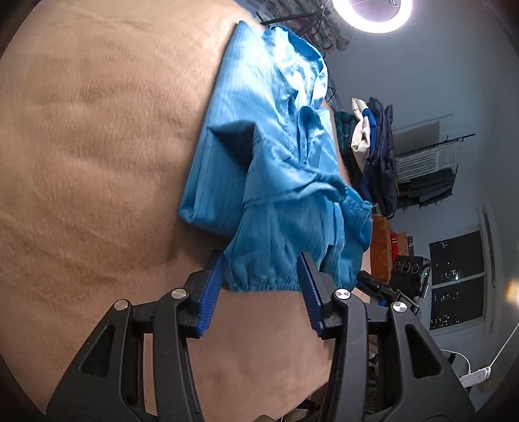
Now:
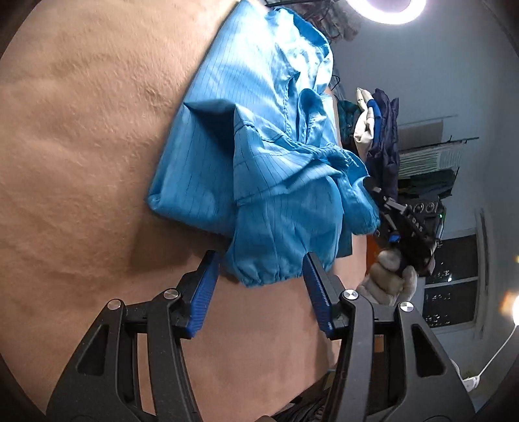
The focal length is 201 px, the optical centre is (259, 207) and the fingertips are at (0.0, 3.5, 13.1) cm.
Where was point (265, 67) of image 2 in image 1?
[266, 89]
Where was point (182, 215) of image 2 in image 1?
[211, 225]
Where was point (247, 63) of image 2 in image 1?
[251, 87]
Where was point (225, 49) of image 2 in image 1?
[232, 76]
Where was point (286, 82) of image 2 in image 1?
[286, 101]
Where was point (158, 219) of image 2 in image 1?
[190, 229]
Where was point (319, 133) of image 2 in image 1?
[318, 147]
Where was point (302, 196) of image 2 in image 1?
[304, 205]
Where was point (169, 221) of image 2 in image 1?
[201, 231]
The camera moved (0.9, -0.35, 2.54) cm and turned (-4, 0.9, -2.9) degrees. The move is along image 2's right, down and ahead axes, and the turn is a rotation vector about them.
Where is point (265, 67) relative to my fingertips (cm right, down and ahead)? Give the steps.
Same point in image 1: (266, 89)
Lens distortion: too large to triangulate
Depth ≈ 22.0 cm
Right of the camera ≈ 0.8 cm
Down from the camera ≈ -18.7 cm
Offset = (right, down, depth) − fingertips = (0.8, -18.7, 22.0) − (0.0, 3.5, 13.1) = (0.8, -22.2, 8.9) cm
Would the fingertips close on that exact spot? no
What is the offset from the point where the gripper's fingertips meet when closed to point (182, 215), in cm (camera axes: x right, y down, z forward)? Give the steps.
Same point in image 1: (211, 225)
Lens distortion: too large to triangulate
Depth ≈ 11.1 cm
Right of the camera ≈ -4.5 cm
Down from the camera ≈ 0.5 cm
Offset = (right, down, depth) − fingertips = (-4.5, 0.5, 11.1) − (0.0, 3.5, 13.1) = (-4.5, -3.0, -2.0) cm
Would the fingertips close on that exact spot? no
